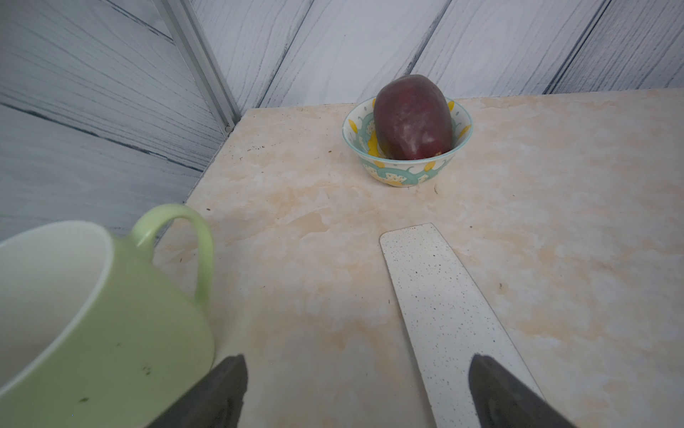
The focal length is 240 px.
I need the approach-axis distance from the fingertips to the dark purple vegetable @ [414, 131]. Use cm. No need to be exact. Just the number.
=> 15
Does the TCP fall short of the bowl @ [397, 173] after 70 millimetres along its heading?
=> yes
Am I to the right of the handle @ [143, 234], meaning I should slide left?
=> yes
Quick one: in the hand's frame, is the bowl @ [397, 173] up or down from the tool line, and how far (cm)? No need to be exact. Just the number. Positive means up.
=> +3
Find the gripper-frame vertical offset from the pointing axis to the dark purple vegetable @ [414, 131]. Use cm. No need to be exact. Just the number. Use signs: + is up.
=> +6
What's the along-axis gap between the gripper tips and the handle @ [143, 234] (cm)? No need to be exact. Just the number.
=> 4
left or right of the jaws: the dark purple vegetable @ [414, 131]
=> right
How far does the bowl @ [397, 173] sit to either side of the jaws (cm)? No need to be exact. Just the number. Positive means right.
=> +4
